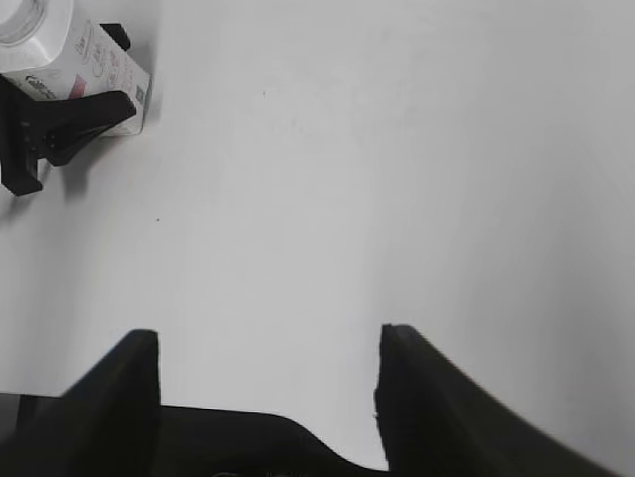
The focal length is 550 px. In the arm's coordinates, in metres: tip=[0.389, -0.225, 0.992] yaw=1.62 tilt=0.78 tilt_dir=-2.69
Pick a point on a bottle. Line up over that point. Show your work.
Bottle: at (51, 51)
Going straight down, the gripper lands at: (400, 392)
Error right in the image ≈ -0.187 m
Error up in the image ≈ 0.207 m
Image right, in the arm's axes = (cos(yaw), sin(yaw)) = (cos(1.62), sin(1.62)) = (-0.049, 0.999)
Image up, in the arm's axes = (-sin(yaw), cos(yaw)) = (-0.999, -0.049)
Move = error right * image right + error up * image up = -0.187 * (-0.049, 0.999) + 0.207 * (-0.999, -0.049) = (-0.198, -0.197) m
Target = tip + move = (0.389, -0.225) + (-0.198, -0.197) = (0.191, -0.422) m
Length of the move = sqrt((-0.198)^2 + (-0.197)^2) = 0.279 m
Lined up to begin with (within 0.02 m)? 0.279 >= 0.02, so no
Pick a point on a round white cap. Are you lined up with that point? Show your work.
Round white cap: at (8, 22)
Going straight down, the gripper lands at: (400, 392)
Error right in the image ≈ -0.201 m
Error up in the image ≈ 0.217 m
Image right, in the arm's axes = (cos(yaw), sin(yaw)) = (cos(1.62), sin(1.62)) = (-0.049, 0.999)
Image up, in the arm's axes = (-sin(yaw), cos(yaw)) = (-0.999, -0.049)
Move = error right * image right + error up * image up = -0.201 * (-0.049, 0.999) + 0.217 * (-0.999, -0.049) = (-0.207, -0.211) m
Target = tip + move = (0.389, -0.225) + (-0.207, -0.211) = (0.182, -0.436) m
Length of the move = sqrt((-0.207)^2 + (-0.211)^2) = 0.296 m
Lined up (within 0.02 m)? 0.296 >= 0.02, so no
